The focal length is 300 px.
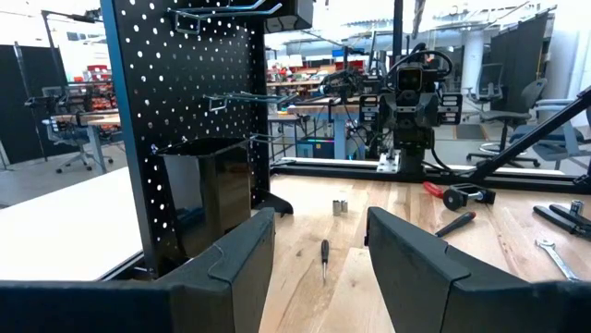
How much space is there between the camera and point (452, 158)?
3.349 meters

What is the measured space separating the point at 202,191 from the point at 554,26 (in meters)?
4.867

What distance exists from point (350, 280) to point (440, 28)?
4391 millimetres

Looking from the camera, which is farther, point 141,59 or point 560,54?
point 560,54

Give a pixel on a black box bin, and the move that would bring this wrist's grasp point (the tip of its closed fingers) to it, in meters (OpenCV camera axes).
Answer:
(208, 189), offset (-0.104, 0.002, 0.207)

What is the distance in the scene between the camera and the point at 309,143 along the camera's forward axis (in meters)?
2.659

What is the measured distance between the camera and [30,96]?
11.980 ft

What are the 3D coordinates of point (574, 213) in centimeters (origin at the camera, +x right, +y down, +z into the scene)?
(47.8, 7.6, 51.0)

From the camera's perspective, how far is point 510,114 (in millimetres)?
3147

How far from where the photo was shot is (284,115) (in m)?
2.787

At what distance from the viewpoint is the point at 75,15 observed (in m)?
3.374

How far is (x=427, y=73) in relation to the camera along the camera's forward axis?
555 mm

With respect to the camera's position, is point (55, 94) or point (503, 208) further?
point (55, 94)

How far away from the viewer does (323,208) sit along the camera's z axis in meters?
0.609

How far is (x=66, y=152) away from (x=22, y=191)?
4.490 ft

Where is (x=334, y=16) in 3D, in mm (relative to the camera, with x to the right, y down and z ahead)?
(541, -2206, 4308)

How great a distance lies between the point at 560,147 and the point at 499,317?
3.145 m

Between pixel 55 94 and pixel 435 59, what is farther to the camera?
pixel 55 94
